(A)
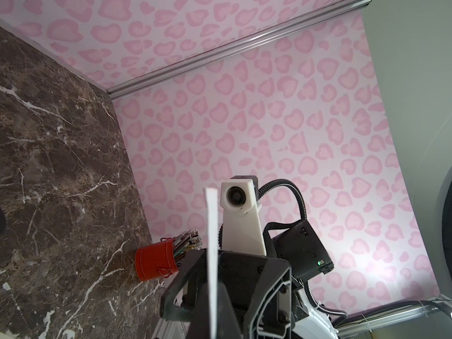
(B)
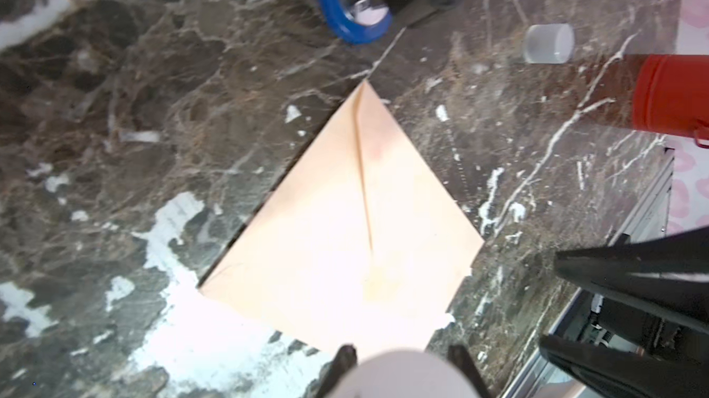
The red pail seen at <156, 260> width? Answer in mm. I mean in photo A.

111

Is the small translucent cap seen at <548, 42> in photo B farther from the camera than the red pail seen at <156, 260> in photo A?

no

